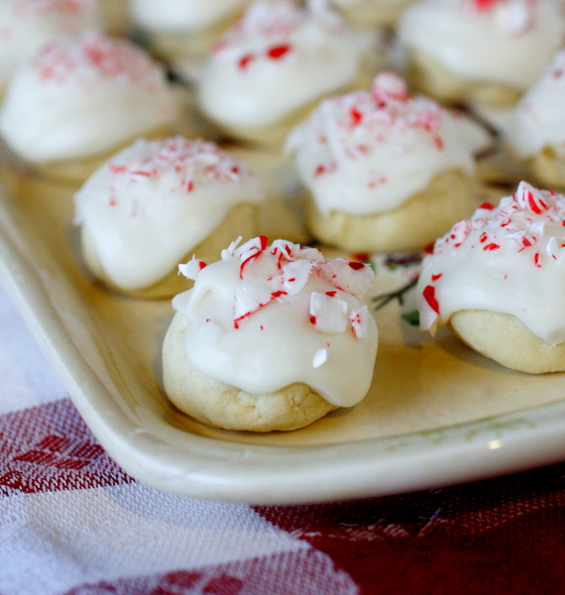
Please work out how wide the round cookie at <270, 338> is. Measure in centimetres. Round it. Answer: 4 centimetres.
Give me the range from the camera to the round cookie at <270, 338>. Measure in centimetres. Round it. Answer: 21 centimetres.
